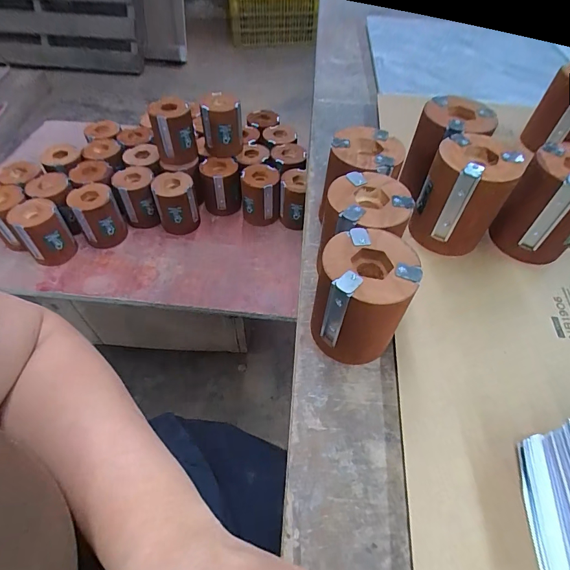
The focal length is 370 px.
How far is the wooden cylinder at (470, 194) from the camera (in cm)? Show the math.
Edges: (495, 136), (425, 248)
Actual span ~ 14.3 cm
Span in pixels = sqrt((495 - 425)**2 + (248 - 136)**2) = 132 px
Distance = focal length * actual span / span in pixels = 370 * 14.3 / 132 = 40.1 cm
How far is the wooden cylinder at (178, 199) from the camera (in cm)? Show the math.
Edges: (168, 172), (182, 235)
Actual span ~ 13.3 cm
Span in pixels = sqrt((182 - 168)**2 + (235 - 172)**2) = 65 px
Distance = focal length * actual span / span in pixels = 370 * 13.3 / 65 = 75.7 cm
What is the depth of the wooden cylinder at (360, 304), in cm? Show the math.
Edges: (359, 227), (359, 365)
Actual span ~ 12.4 cm
Span in pixels = 365 - 227 = 138 px
Distance = focal length * actual span / span in pixels = 370 * 12.4 / 138 = 33.2 cm
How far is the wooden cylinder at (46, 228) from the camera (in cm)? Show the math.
Edges: (22, 202), (65, 263)
Actual span ~ 13.7 cm
Span in pixels = sqrt((65 - 22)**2 + (263 - 202)**2) = 75 px
Distance = focal length * actual span / span in pixels = 370 * 13.7 / 75 = 67.6 cm
